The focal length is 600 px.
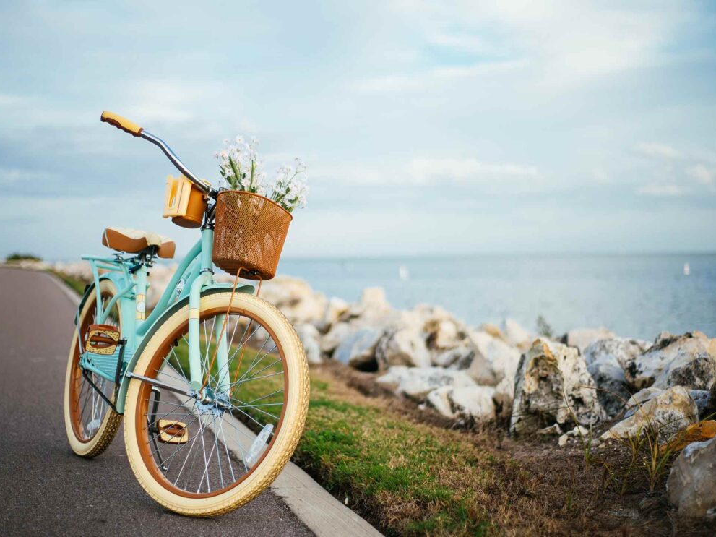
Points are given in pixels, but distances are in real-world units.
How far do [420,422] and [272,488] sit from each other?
2080 millimetres

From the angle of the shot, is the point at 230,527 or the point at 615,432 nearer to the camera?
the point at 230,527

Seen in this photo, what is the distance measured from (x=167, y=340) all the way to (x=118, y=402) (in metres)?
0.54

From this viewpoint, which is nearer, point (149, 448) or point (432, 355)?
point (149, 448)

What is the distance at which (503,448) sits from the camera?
444 cm

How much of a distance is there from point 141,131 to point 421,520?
257 cm

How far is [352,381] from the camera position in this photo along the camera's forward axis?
8422 millimetres

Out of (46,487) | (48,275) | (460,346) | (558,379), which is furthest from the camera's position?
(48,275)

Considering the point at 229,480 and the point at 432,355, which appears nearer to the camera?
the point at 229,480

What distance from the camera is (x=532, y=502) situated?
311 cm

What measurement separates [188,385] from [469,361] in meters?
6.00

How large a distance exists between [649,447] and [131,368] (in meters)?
3.01

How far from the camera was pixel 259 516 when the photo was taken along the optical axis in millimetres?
3167

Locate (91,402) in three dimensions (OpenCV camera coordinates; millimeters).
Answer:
(-2145, 1081, 4793)

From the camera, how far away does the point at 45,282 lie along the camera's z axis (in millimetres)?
24803

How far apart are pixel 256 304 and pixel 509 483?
69.4 inches

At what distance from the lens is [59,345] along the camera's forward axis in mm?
8921

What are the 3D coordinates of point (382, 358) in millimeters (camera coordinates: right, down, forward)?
(393, 1451, 9596)

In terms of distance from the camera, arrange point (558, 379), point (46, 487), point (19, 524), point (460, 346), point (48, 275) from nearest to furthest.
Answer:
point (19, 524)
point (46, 487)
point (558, 379)
point (460, 346)
point (48, 275)

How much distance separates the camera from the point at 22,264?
48.9 metres

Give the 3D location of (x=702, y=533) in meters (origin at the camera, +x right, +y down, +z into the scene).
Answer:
(1.49, 1.14, 2.59)

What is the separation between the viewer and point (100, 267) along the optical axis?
167 inches

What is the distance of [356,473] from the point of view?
11.9 ft
